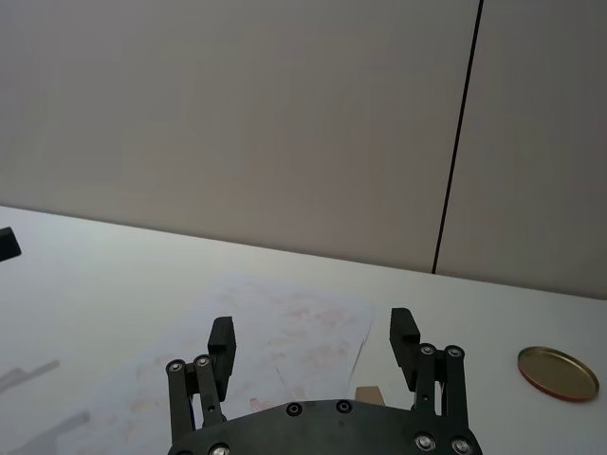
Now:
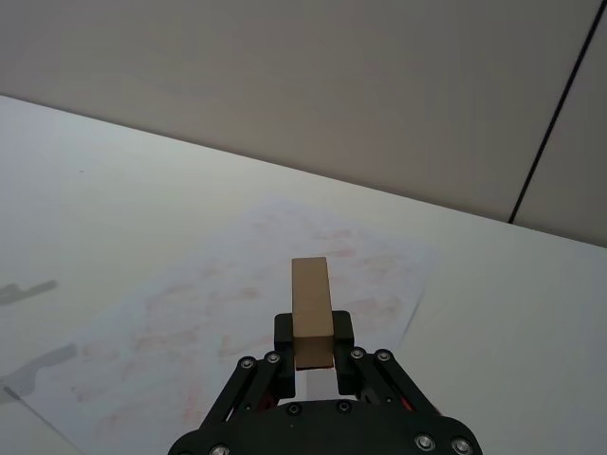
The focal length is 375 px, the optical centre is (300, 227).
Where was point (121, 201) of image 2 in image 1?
[104, 287]
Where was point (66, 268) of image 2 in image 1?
[62, 350]
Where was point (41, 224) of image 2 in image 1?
[31, 314]
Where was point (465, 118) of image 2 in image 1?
[381, 197]
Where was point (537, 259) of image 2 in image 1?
[450, 300]
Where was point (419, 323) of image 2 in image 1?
[364, 359]
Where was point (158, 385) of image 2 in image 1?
[158, 434]
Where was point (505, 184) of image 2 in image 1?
[420, 244]
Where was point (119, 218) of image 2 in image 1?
[103, 302]
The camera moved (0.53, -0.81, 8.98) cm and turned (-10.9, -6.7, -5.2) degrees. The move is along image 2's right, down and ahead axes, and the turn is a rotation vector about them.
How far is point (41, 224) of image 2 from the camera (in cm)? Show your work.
Match in image 1: (31, 314)
Lens distortion: small
With the camera's turn undone = (31, 314) rotated by (10.9, 6.7, 5.2) degrees = (94, 217)
Shift in x = 94 - 41 = 53 px
Pixels from centre = 94 - 300 = -206 px
Depth = (focal length * move right - pixels from centre * move ahead) / shift = (375 * 0.53 - (-206) * 8.98) / 53 = (198.75 - (-1849.88)) / 53 = 2048.63 / 53 = 38.7 cm
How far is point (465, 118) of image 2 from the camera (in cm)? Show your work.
Match in image 1: (381, 197)
Lens distortion: small
With the camera's turn undone = (381, 197) rotated by (10.9, 6.7, 5.2) degrees = (438, 131)
Shift in x = 438 - 465 = -27 px
Pixels from centre = 438 - 300 = 138 px
Depth = (focal length * move right - pixels from centre * move ahead) / shift = (375 * 0.53 - 138 * 8.98) / (-27) = (198.75 - 1239.24) / (-27) = -1040.49 / (-27) = 38.5 cm
